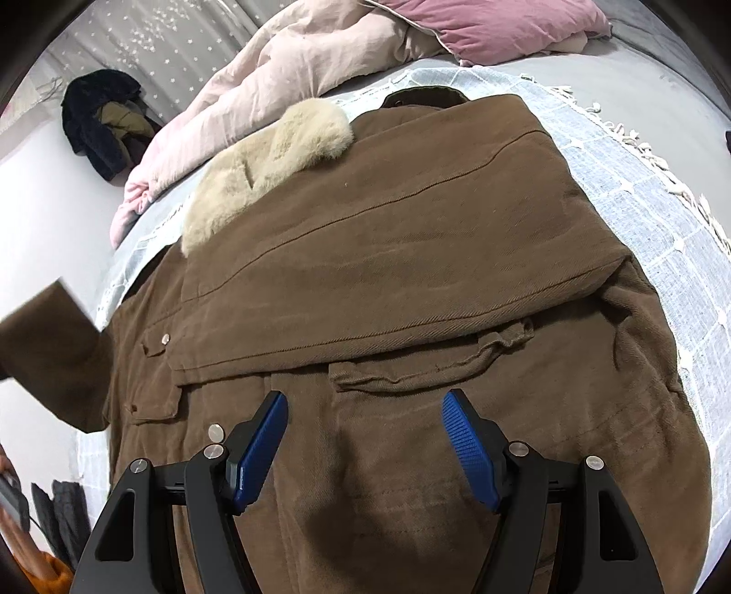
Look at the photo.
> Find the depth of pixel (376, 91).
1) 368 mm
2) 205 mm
1
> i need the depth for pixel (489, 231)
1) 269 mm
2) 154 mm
2
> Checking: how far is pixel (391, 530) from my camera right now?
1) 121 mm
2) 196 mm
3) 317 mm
1
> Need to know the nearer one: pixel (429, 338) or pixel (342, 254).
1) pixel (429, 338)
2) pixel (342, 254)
1
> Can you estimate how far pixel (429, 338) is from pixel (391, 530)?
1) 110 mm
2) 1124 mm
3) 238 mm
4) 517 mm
1
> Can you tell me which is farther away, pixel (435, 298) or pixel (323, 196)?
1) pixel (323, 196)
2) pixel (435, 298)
1
